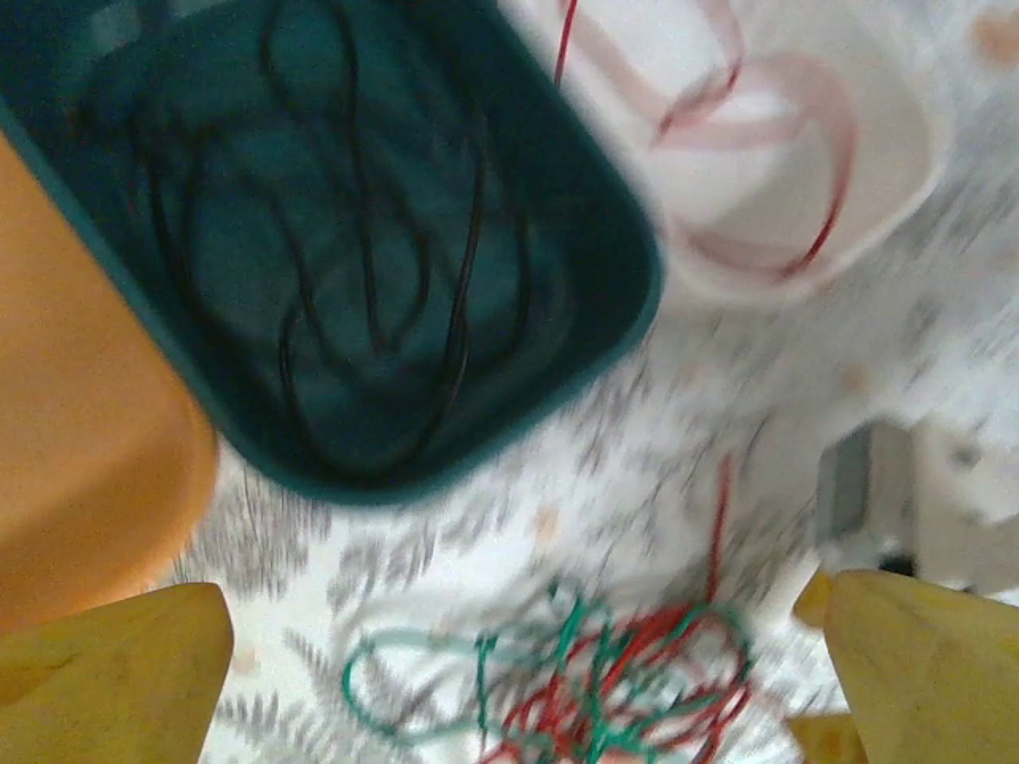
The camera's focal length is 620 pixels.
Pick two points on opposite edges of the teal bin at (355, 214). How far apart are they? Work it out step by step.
Actual span ≈ 16.2 cm
Edges: (135, 310), (514, 35)
Span in pixels = √((514 − 135)² + (310 − 35)²) = 468 px
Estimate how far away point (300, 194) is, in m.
0.26
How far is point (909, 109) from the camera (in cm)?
27.8
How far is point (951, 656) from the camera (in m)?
0.07
